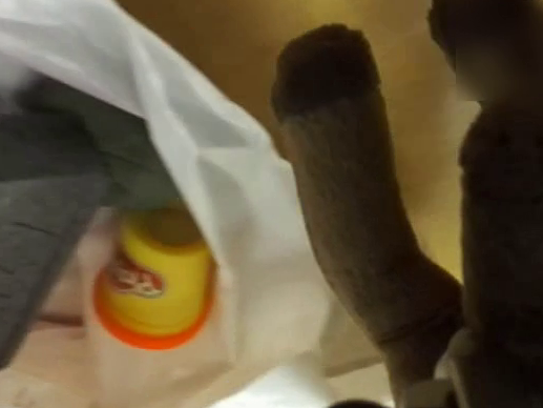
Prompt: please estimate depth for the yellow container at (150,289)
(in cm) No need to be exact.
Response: 33 cm

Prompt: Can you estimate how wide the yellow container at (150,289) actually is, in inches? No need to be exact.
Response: 2 in

